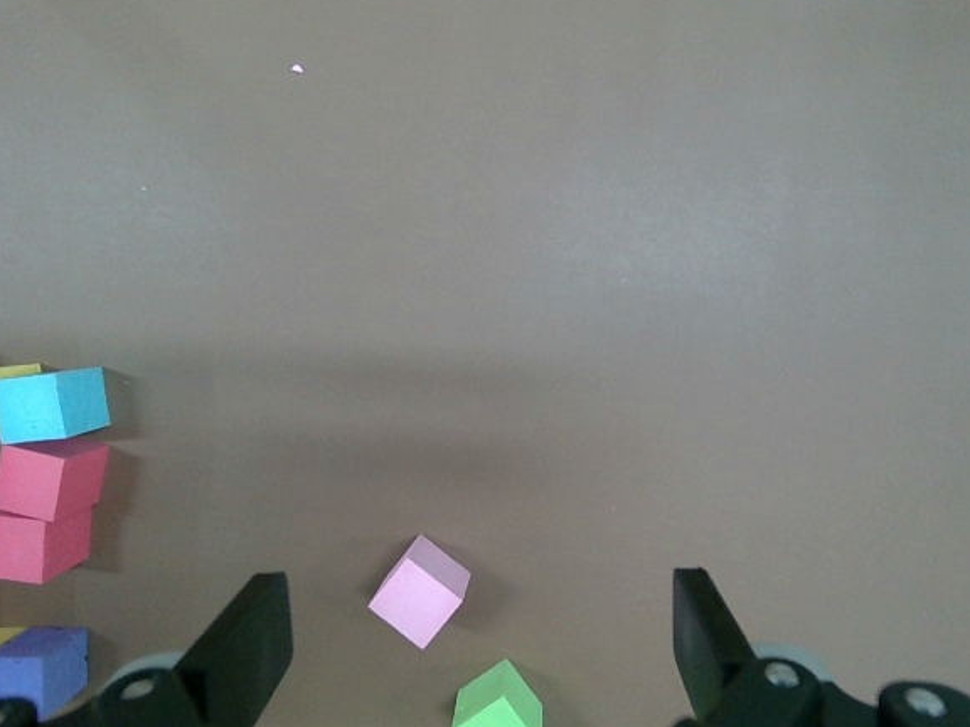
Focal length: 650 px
Input: Please work out how wide the pink block seen at (423, 589) is. Report lengths in centimetres.
Output: 6.5
Input: Tell me how far it is between the pink cube seen at (26, 549) and the pink block seen at (423, 589). Report lengths in centimetres.
Output: 36.6
Input: What distance separates the light blue cube seen at (56, 404) from the camera (centimetres)?
Output: 56.3
